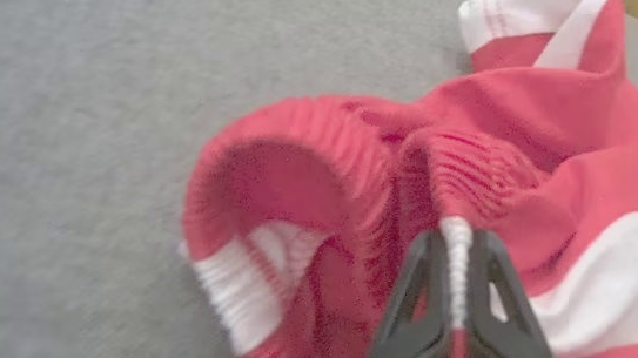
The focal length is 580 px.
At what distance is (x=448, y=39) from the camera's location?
24.5cm

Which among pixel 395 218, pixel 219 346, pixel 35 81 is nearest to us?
pixel 395 218

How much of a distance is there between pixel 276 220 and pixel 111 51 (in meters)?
0.081

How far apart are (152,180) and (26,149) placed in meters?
0.027

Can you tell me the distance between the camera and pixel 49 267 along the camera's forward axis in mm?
136

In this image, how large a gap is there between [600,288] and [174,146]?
113 mm

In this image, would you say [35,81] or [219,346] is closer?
[219,346]

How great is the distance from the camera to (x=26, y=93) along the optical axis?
15.8 cm

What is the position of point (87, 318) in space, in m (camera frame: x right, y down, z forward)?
(-0.047, 0.029, 0.132)

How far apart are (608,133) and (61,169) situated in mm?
167

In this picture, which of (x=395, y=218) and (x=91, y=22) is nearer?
(x=395, y=218)

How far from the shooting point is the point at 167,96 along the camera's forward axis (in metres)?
0.172

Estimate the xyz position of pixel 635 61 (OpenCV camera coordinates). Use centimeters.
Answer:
(19.6, -7.5, 32.9)

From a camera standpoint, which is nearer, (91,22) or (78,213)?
(78,213)

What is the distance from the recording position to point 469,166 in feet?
0.346

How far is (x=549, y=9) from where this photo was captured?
210 mm

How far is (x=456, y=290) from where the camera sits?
85mm

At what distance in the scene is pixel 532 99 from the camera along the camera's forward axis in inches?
7.54

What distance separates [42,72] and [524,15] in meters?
0.159

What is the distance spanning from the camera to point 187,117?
0.170m

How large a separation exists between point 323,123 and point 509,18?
0.138 metres

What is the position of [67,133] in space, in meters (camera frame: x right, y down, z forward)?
(-0.059, -0.011, 0.155)

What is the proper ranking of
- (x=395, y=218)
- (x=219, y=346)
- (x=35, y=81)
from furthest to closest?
(x=35, y=81), (x=219, y=346), (x=395, y=218)
